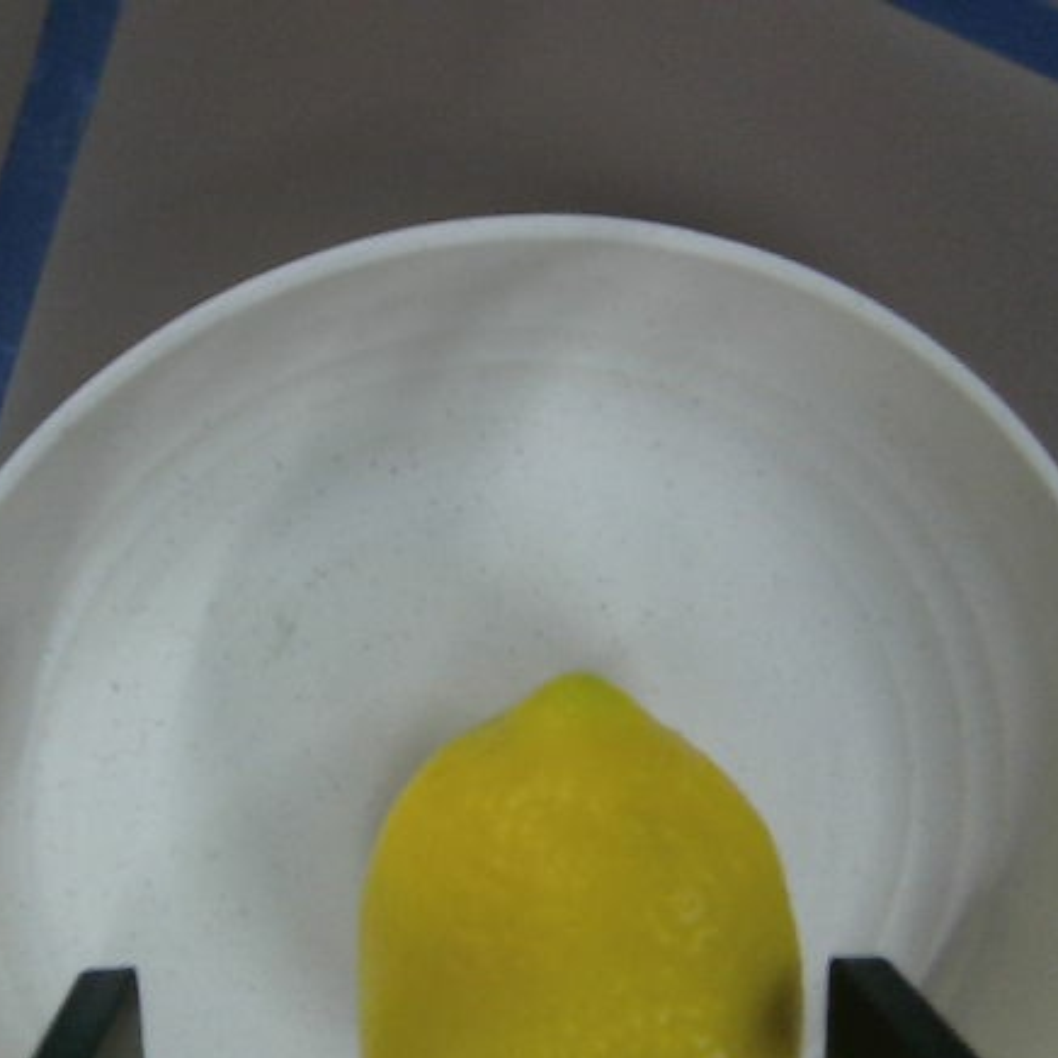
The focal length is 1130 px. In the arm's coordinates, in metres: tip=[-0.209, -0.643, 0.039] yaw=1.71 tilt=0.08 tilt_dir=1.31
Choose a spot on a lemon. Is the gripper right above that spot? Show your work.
Lemon: at (578, 940)
Spot straight below the gripper: (476, 988)
Error right in the image ~ 0.009 m
Error up in the image ~ 0.017 m
Image right, in the arm's axes = (cos(yaw), sin(yaw)) = (cos(1.71), sin(1.71)) = (-0.139, 0.990)
Image up, in the arm's axes = (-sin(yaw), cos(yaw)) = (-0.990, -0.139)
Move = error right * image right + error up * image up = 0.009 * (-0.139, 0.990) + 0.017 * (-0.990, -0.139) = (-0.018, 0.007) m
New position = tip + move = (-0.209, -0.643) + (-0.018, 0.007) = (-0.227, -0.636) m
Distance to move = sqrt((-0.018)**2 + 0.007**2) = 0.019 m
Lined up (within 0.02 m)? 0.019 < 0.02, so yes
